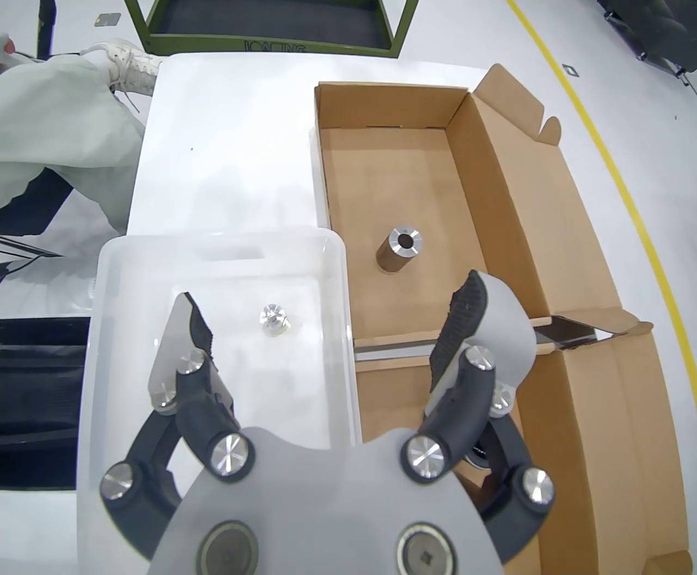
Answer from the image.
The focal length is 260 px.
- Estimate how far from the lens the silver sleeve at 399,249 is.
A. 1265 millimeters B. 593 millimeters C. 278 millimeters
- C
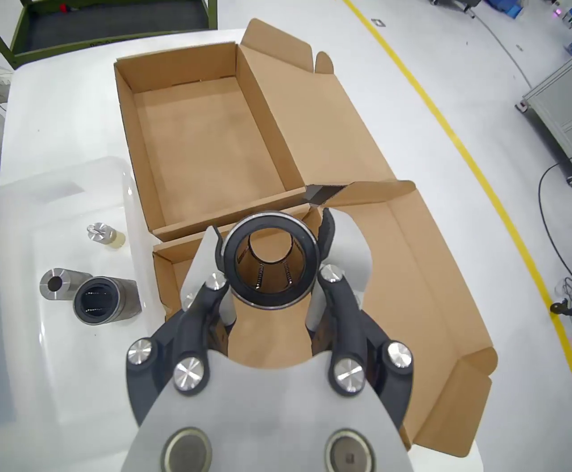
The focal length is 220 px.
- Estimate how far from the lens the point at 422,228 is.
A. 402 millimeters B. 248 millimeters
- A
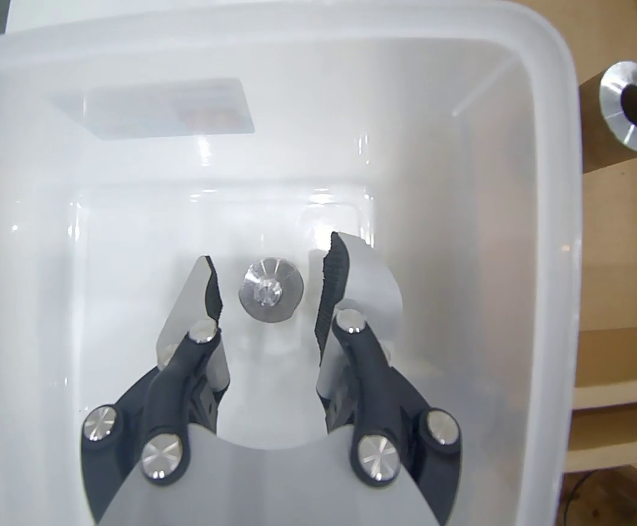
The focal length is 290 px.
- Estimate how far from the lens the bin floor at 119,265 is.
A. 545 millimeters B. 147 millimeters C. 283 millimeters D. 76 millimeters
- B
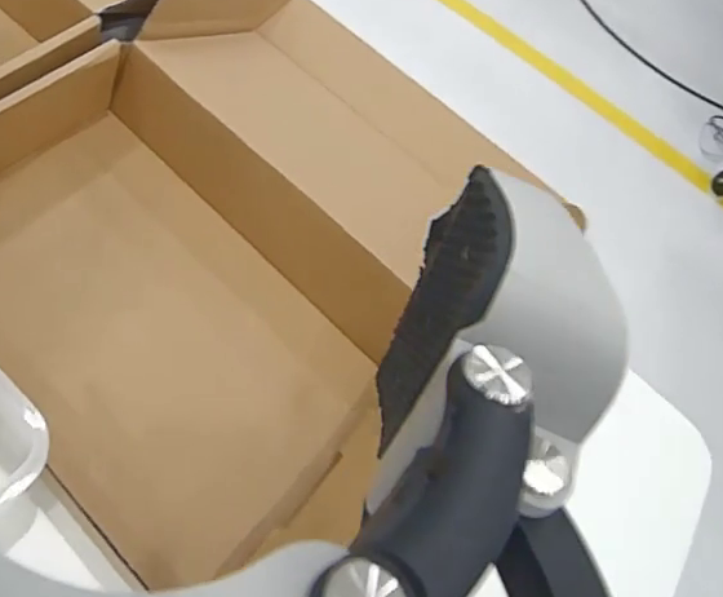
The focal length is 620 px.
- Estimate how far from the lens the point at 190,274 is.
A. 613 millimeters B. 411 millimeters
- B
